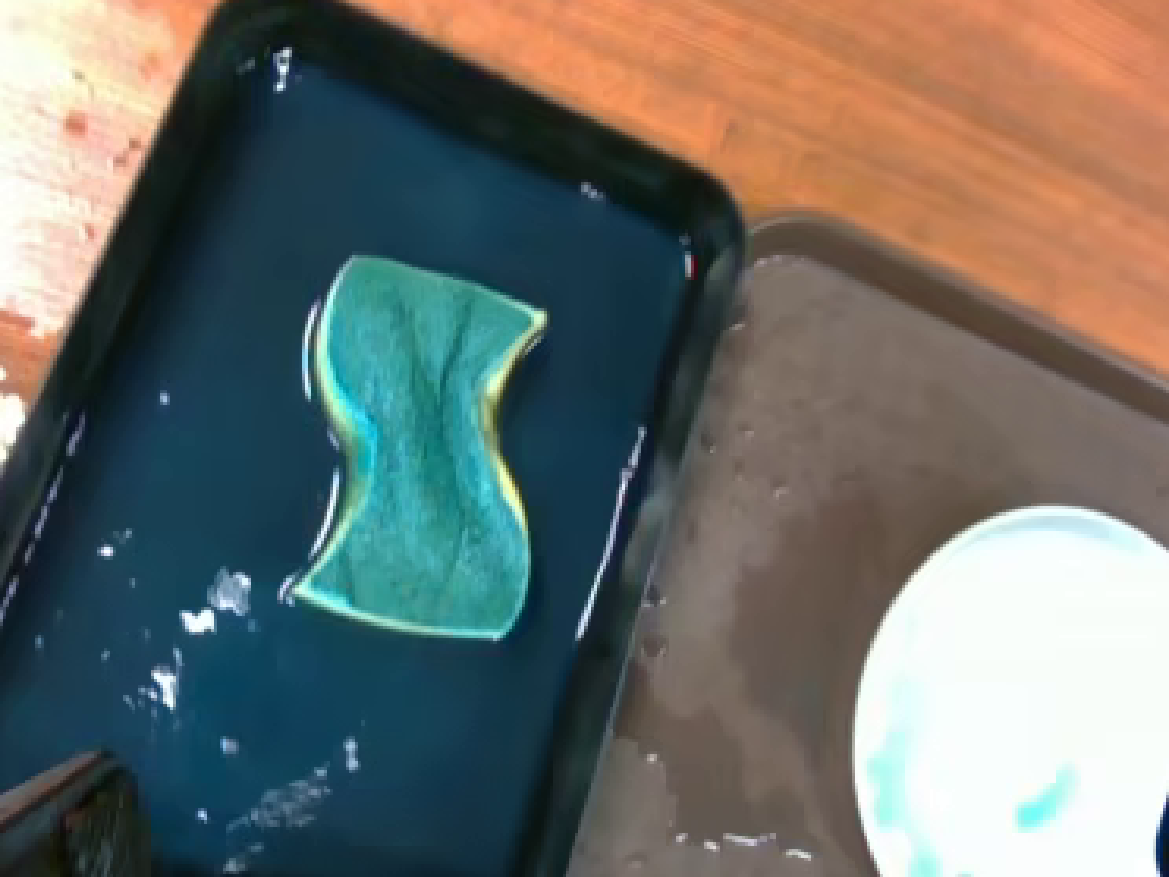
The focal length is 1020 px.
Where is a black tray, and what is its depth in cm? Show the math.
Position in the image: (124, 510)
Edges: (46, 389), (628, 659)
Span in the image = sqrt((628 - 46)**2 + (659 - 389)**2) = 642 px
Actual span ~ 19.1 cm
Depth = focal length * actual span / span in the image = 1020 * 19.1 / 642 = 30.3 cm
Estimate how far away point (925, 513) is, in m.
0.412
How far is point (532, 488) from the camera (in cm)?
35.4
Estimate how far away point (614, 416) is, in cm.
36.8
